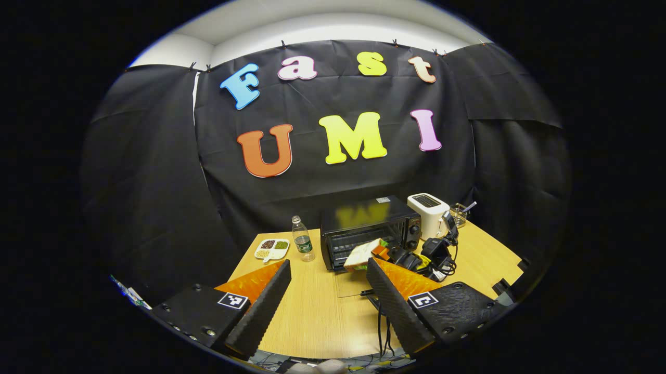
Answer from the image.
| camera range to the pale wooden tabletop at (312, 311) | 35.8 cm |
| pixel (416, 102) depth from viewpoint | 76.8 cm |
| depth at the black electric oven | 48.2 cm |
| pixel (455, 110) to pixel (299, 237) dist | 126.7 cm |
